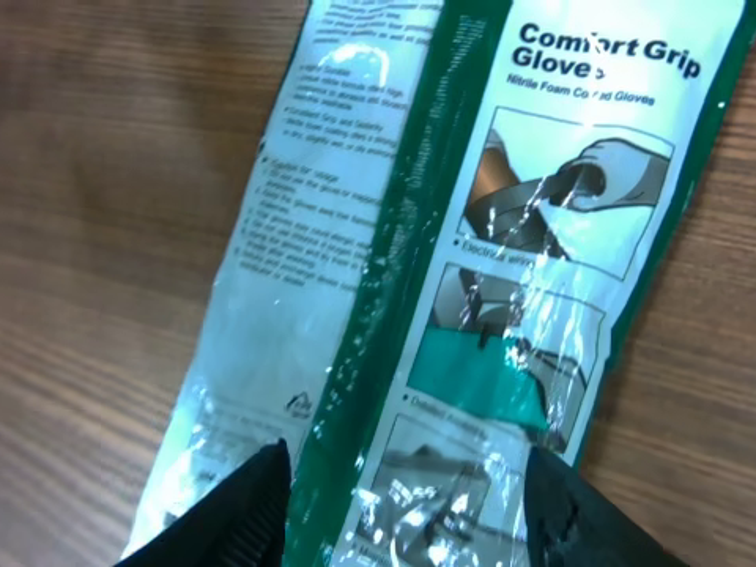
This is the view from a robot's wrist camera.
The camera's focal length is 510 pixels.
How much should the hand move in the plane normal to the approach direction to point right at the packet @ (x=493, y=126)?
25 mm right, 51 mm up.
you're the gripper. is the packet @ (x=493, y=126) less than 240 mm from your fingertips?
Yep.
